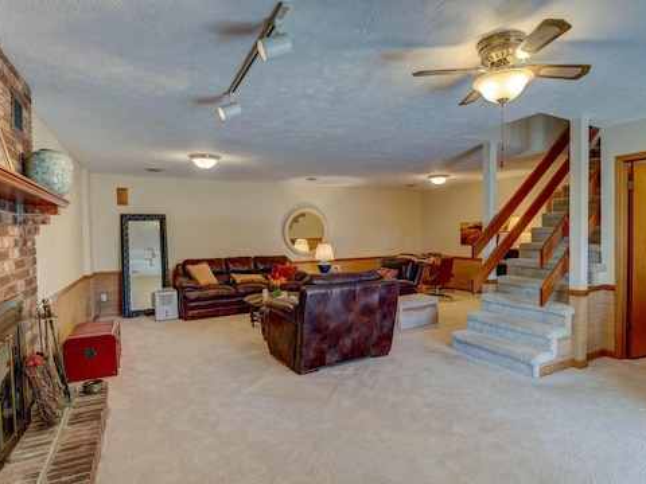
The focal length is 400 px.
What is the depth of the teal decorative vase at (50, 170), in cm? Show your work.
Edges: (57, 150), (58, 195)
Actual size: about 25.8 cm
Size in pixels = sqrt((58 - 57)^2 + (195 - 150)^2) = 45 px
Distance from the camera = focal length * actual size / size in pixels = 400 * 25.8 / 45 = 229.3 cm
